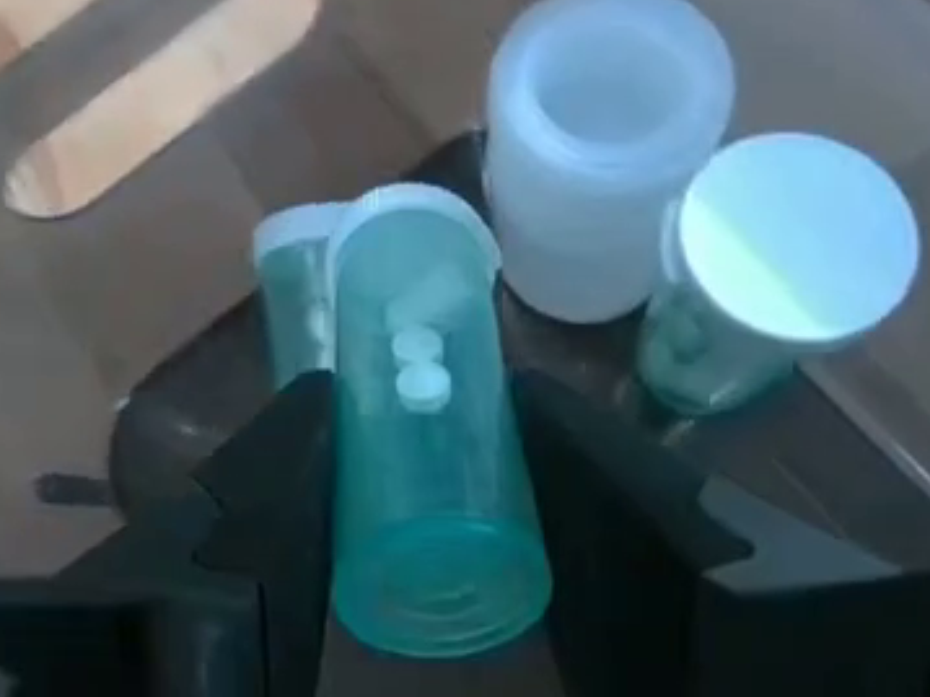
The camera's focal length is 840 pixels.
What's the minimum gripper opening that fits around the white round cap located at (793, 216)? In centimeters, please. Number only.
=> 2.8
